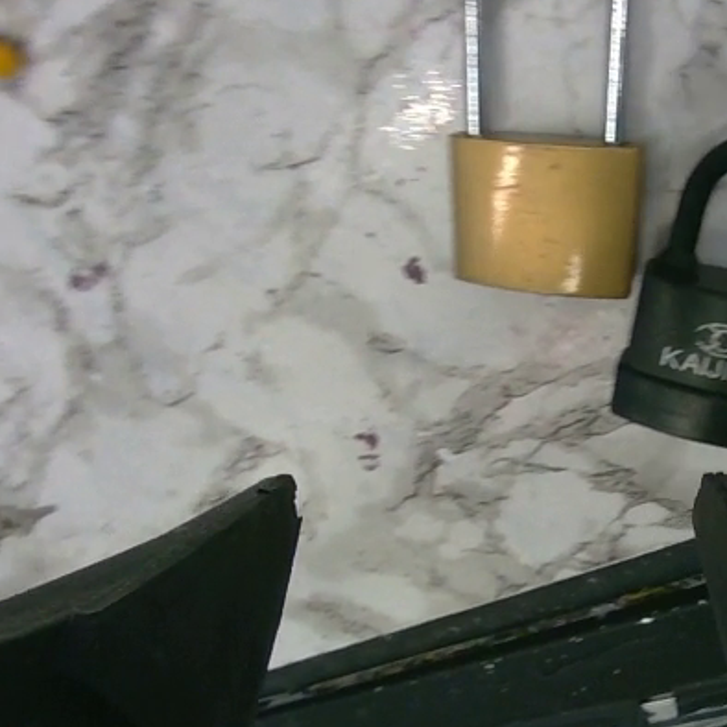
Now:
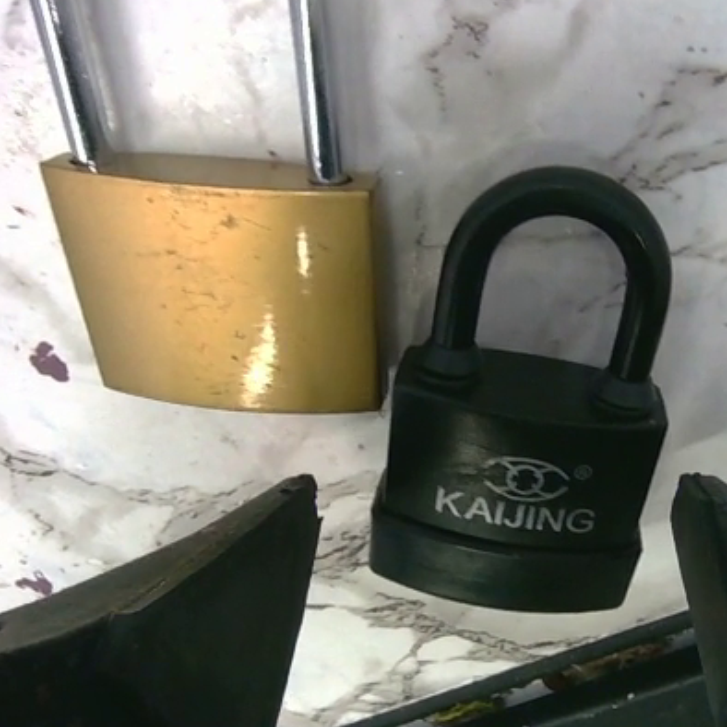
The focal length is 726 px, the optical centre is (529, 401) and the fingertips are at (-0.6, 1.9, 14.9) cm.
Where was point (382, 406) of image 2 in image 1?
[629, 299]
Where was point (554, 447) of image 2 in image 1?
out of view
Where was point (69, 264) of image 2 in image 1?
[452, 197]
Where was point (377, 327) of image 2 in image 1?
[633, 241]
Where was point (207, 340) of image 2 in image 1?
[527, 243]
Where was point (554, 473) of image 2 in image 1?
out of view
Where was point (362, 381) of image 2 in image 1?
[619, 278]
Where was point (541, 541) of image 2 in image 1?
out of view
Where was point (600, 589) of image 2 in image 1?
out of view
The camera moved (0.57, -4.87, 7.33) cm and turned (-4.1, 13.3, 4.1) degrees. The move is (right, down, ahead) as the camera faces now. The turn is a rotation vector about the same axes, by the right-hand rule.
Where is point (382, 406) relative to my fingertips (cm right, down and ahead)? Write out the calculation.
Match in image 1: (629, 299)
Lens distortion: small
Corrected for the turn = (629, 299) rotated by (4.1, -13.3, -4.1) degrees = (450, 245)
Parallax in y = 245 - 406 = -161 px
Pixels from centre = 245 - 401 = -156 px
Depth = (focal length · move down - pixels from centre · move ahead) / parallax = (726 · (-4.87) - (-156) · 7.33) / (-161) = (-3535.62 - (-1143.48)) / (-161) = -2392.14 / (-161) = 14.9 cm
Right of the camera = (x - centre x) · depth / focal length = (382 - 529) · 14.9 / 726 = -3.0 cm
Down from the camera = (y - centre y) · depth / focal length = (406 - 401) · 14.9 / 726 = 0.1 cm
From the fingertips = (right, down, depth) - fingertips = (-3.0, 0.1, 14.9) - (-0.6, 1.9, 14.9) = (-2.4, -1.8, 0.0) cm
Between the fingers? maybe
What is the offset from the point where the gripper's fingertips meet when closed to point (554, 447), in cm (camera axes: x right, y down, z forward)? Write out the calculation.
Match in image 1: out of view, so can't triangulate
Depth by eye ≈ 13.3 cm
Right of the camera = (x - centre x) · depth / focal length = (554 - 529) · 13.3 / 726 = 0.5 cm
Down from the camera = (y - centre y) · depth / focal length = (447 - 401) · 13.3 / 726 = 0.8 cm
From the fingertips = (right, down, depth) - fingertips = (0.5, 0.8, 13.3) - (-0.6, 1.9, 14.9) = (1.1, -1.1, -1.6) cm
Between the fingers? no
